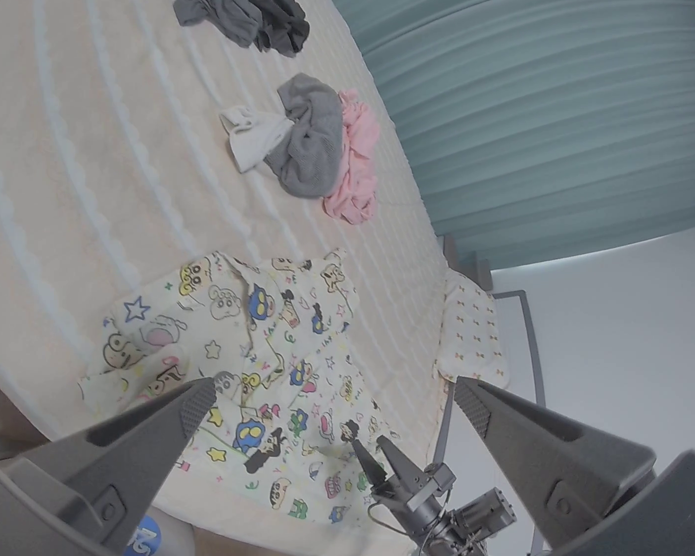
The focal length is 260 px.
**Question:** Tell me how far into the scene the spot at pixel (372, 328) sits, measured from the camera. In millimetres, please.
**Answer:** 606 mm or so.

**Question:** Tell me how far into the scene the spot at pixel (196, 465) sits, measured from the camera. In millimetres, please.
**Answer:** 218 mm or so.

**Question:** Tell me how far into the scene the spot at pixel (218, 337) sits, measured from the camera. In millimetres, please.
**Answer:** 283 mm or so.

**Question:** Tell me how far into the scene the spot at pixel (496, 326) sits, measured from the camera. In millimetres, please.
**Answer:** 1251 mm or so.

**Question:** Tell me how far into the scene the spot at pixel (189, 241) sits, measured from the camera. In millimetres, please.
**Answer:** 263 mm or so.

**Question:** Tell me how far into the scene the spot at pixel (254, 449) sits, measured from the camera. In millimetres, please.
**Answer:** 266 mm or so.

